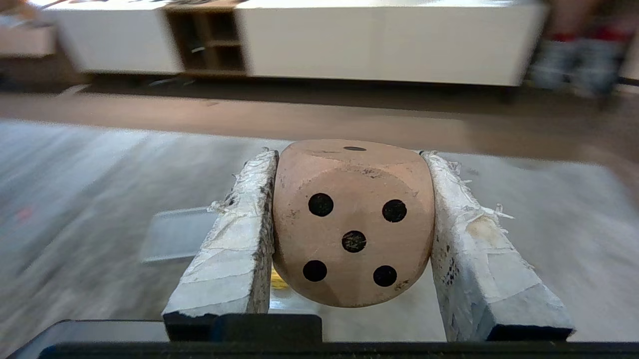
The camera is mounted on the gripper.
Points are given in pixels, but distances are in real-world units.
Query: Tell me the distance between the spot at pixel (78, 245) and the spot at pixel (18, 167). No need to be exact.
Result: 0.6 meters
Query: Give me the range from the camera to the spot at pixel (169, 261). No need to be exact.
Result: 0.9 meters
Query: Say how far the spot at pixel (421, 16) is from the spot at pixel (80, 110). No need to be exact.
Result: 1.7 meters
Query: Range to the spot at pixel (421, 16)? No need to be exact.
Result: 1.2 meters
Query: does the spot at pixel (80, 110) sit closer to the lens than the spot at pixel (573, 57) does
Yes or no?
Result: No
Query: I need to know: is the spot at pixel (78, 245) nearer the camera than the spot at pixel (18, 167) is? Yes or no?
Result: Yes
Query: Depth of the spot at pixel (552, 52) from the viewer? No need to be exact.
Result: 1.3 meters
